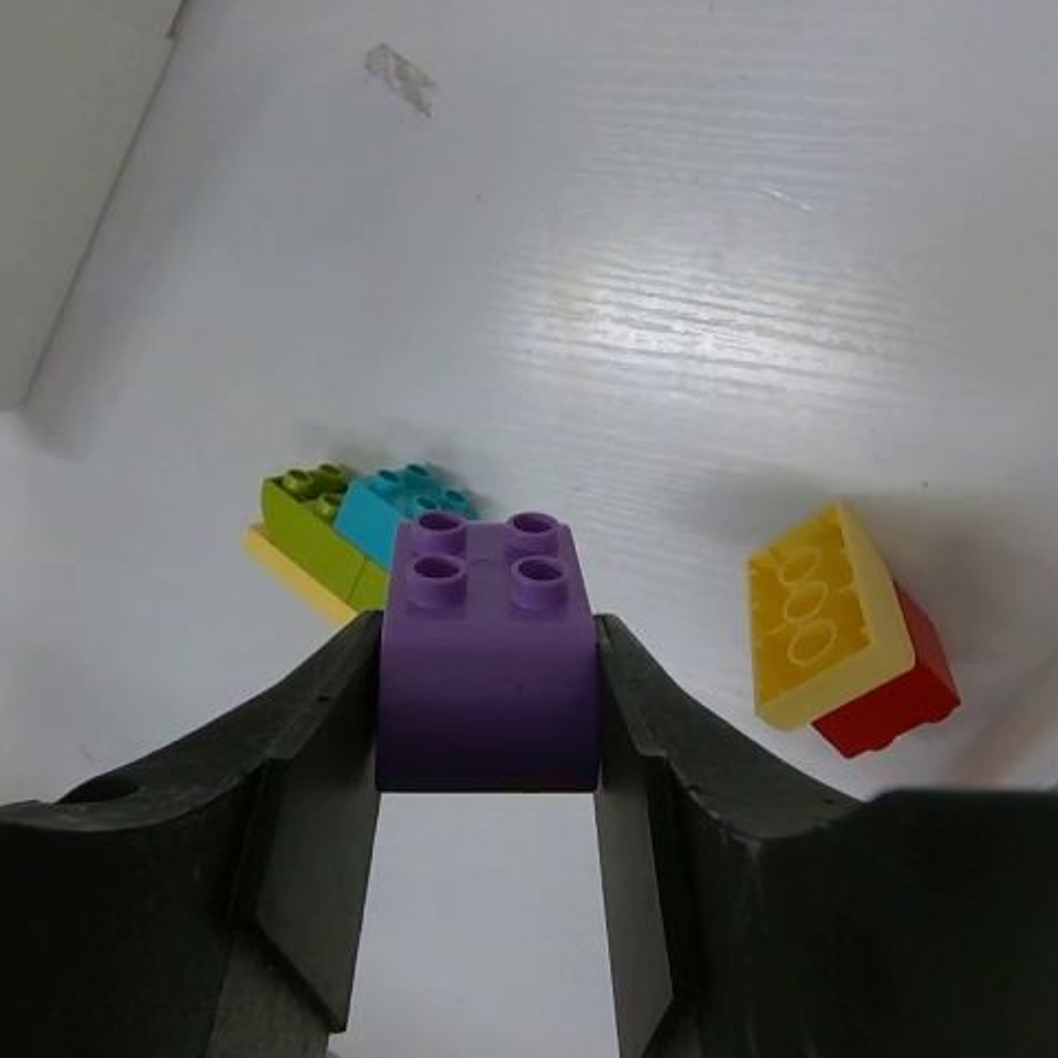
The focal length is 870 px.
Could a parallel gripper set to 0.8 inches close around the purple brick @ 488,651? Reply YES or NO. NO
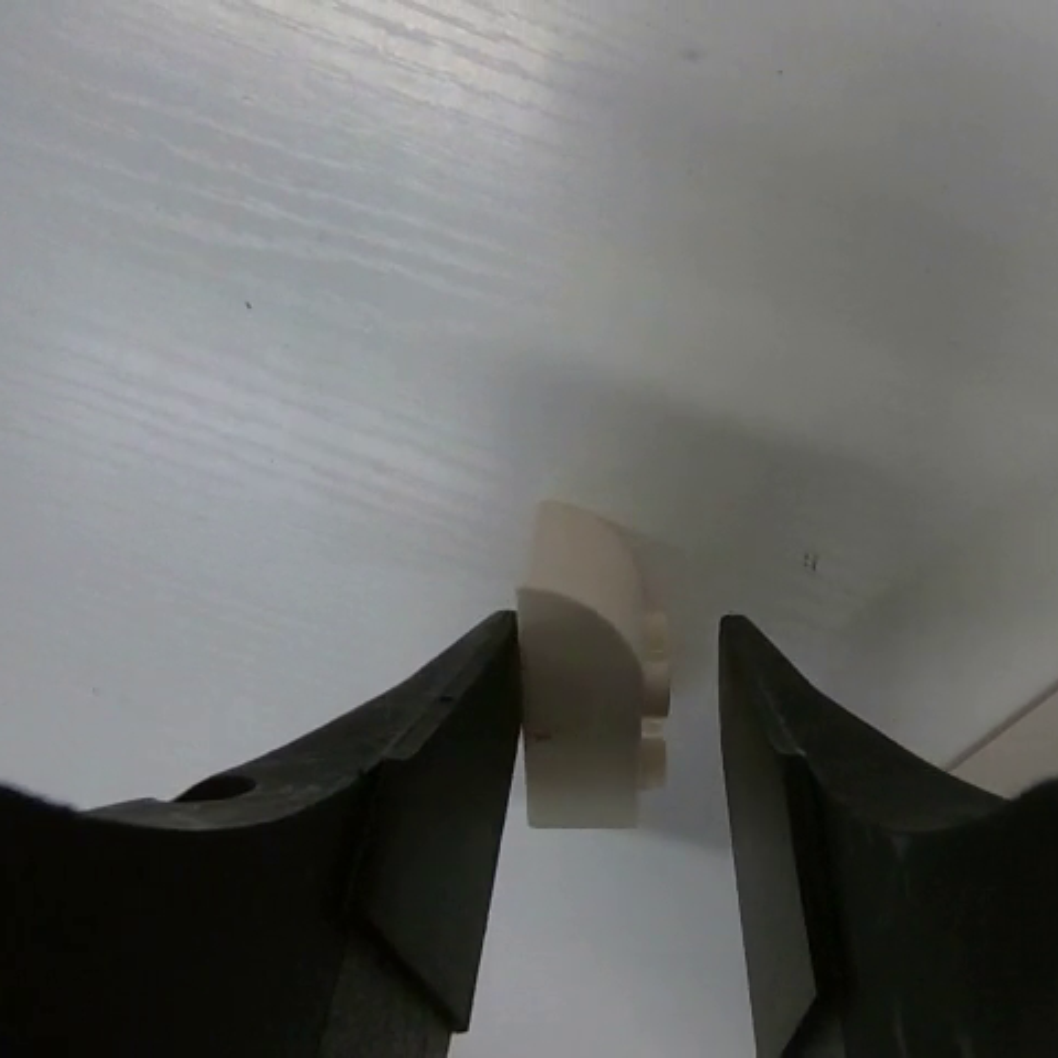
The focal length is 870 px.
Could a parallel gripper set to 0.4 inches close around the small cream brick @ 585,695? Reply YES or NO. NO
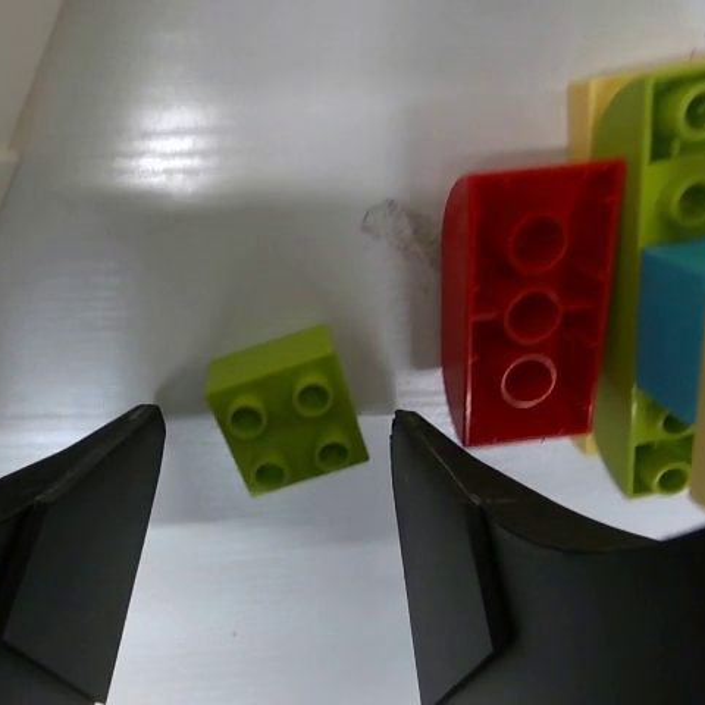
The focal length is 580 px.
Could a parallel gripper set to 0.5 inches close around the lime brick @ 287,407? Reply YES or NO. NO
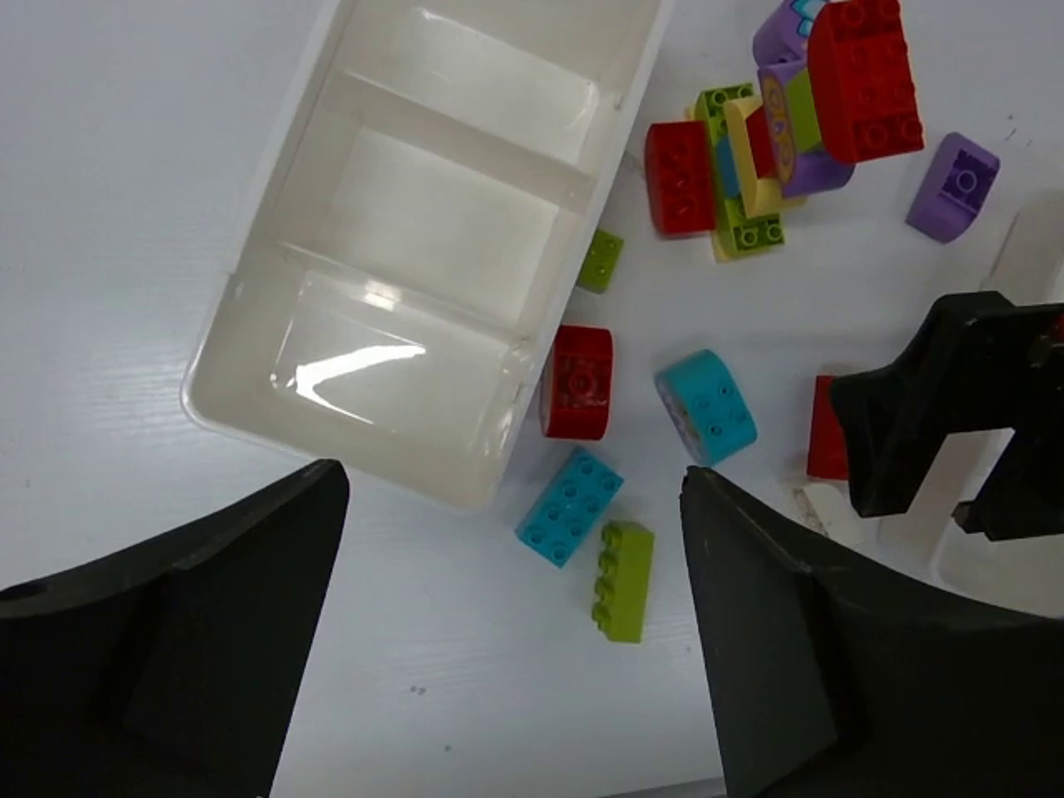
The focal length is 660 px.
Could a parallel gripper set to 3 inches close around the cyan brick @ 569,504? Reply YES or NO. YES
